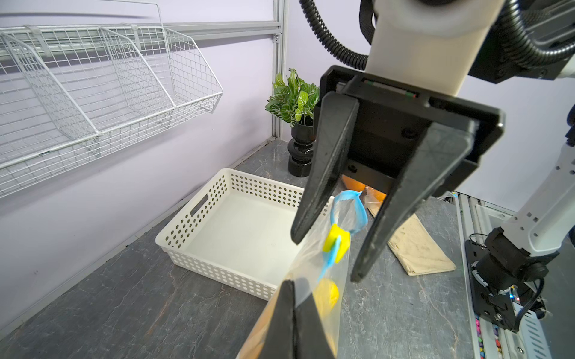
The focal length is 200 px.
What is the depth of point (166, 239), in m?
0.419
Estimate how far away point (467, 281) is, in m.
0.464
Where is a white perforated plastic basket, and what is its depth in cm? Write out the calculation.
Position in the image: (226, 238)
Opposite edges: (213, 278), (254, 175)
Size in pixels = √((254 − 213)² + (278 − 175)²) = 111 px
True size ≈ 26.1 cm
Depth = focal length × true size ÷ size in pixels = 200 × 26.1 ÷ 111 = 47.0 cm
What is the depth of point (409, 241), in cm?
52.7
